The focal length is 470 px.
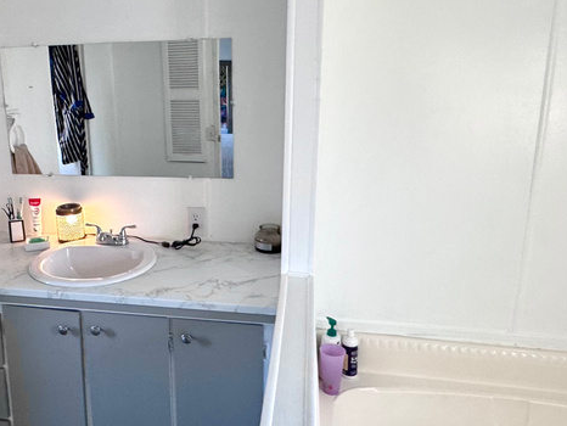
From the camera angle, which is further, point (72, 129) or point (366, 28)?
point (72, 129)

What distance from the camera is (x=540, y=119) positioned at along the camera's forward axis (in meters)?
1.64

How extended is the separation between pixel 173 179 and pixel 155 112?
0.29m

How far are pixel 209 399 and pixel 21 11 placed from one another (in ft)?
5.67

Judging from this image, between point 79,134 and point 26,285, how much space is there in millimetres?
700

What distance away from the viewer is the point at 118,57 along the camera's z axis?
1.82 meters

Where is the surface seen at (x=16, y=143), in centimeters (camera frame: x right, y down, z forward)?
(-122, -32, 193)

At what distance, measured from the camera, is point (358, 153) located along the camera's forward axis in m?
1.69

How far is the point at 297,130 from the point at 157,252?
88cm

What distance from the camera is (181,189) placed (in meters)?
1.97

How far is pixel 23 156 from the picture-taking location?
6.38 ft

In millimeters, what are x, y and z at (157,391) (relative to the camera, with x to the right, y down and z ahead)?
(-460, 622, 1639)

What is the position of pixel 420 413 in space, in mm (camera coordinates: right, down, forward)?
(430, 671, 1776)

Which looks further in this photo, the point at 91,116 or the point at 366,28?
the point at 91,116

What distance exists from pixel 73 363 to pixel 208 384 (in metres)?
0.50

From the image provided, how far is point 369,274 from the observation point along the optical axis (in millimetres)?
1798

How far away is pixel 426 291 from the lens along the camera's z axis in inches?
71.0

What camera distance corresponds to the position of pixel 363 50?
62.9 inches

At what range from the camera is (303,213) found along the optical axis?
142 centimetres

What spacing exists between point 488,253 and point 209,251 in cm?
99
